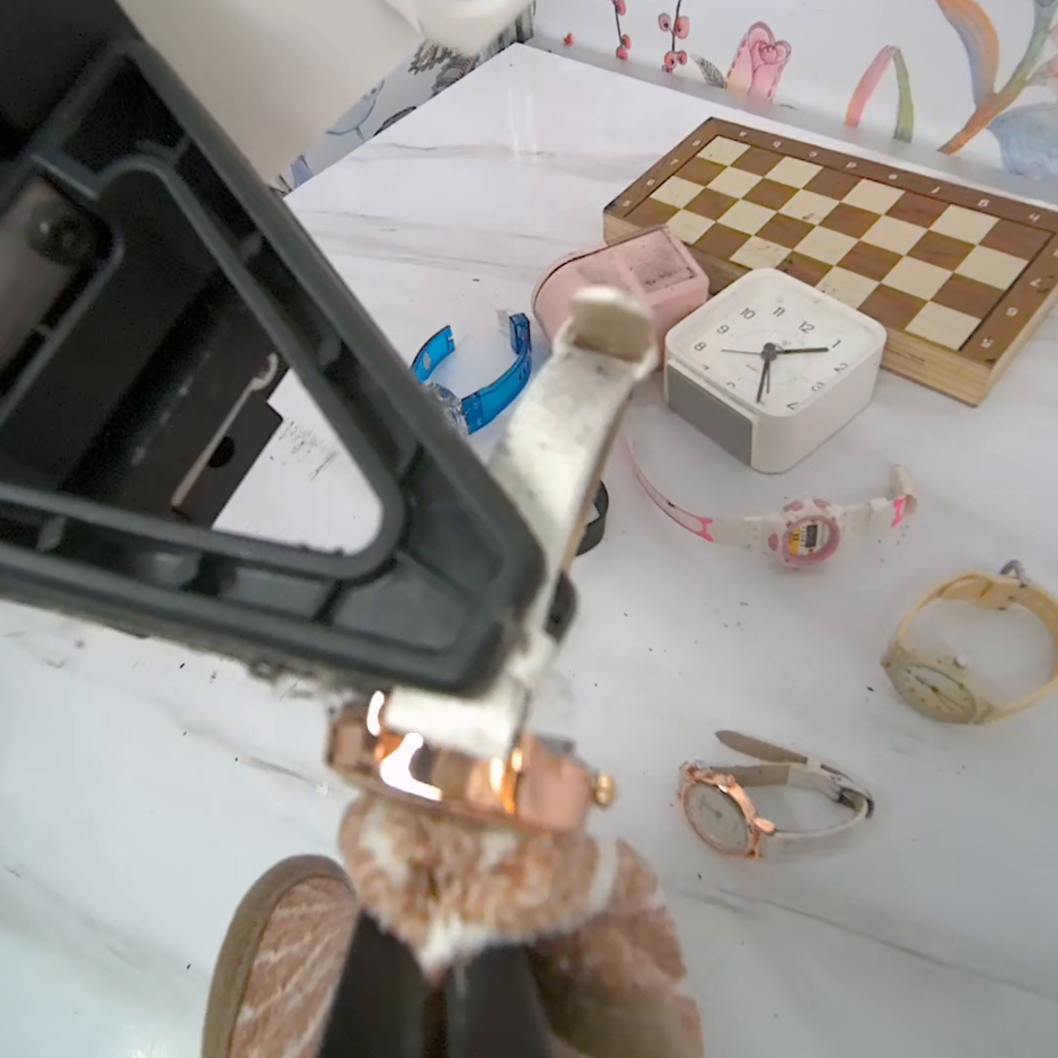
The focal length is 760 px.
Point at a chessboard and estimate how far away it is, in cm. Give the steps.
Location: (951, 262)
Edges: (658, 161), (1042, 317)
Apparent size = √((1042 - 658)² + (317 - 161)²) = 414 px
Physical size ≈ 24.2 cm
Depth = focal length × physical size / apparent size = 760 × 24.2 / 414 = 44.4 cm
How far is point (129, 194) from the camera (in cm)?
8.4
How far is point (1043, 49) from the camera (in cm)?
46.9
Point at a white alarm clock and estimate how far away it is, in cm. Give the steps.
Location: (770, 360)
Edges: (699, 308), (847, 420)
Apparent size = √((847 - 699)² + (420 - 308)²) = 186 px
Physical size ≈ 9.4 cm
Depth = focal length × physical size / apparent size = 760 × 9.4 / 186 = 38.4 cm
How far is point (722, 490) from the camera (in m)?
0.39
